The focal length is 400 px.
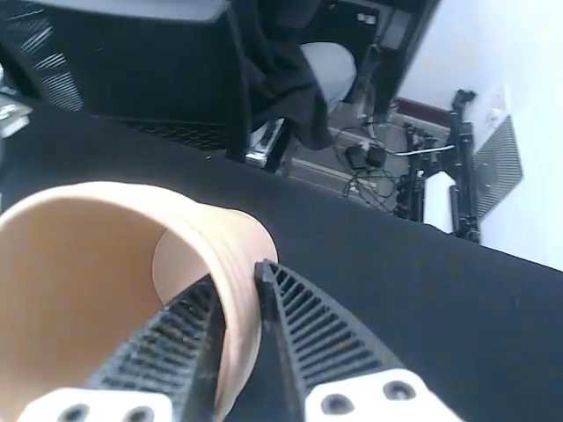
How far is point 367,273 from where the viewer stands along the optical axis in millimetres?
404

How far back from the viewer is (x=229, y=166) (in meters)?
0.449

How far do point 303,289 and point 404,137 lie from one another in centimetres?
126.4

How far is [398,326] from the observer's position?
380 millimetres

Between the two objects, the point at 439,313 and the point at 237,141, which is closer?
the point at 439,313

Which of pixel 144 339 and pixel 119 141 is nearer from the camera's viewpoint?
pixel 144 339

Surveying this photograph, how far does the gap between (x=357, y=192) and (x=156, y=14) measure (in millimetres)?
830

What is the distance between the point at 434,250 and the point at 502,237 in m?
0.582

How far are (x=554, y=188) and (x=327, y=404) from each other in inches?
35.98

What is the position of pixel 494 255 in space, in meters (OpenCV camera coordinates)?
(0.241, 0.055, 0.442)

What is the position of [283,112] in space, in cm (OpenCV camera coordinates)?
(1.2, -14.9, 63.8)

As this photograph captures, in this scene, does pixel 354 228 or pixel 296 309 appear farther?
pixel 354 228

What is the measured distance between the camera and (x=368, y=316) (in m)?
0.380

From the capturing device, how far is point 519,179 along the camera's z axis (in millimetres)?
908

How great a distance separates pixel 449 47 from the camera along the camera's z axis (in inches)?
50.26

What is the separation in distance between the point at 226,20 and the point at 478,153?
2.976 ft

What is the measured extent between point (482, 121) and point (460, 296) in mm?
880

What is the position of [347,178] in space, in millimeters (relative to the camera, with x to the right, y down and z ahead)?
(207, -77, 1167)

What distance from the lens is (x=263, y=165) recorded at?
588 mm

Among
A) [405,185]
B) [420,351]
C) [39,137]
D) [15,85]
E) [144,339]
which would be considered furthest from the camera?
[405,185]

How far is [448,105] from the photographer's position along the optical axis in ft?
4.278

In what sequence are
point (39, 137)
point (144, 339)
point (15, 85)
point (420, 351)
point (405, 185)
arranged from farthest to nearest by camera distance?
point (405, 185), point (15, 85), point (39, 137), point (420, 351), point (144, 339)

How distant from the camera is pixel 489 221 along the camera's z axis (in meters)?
0.961
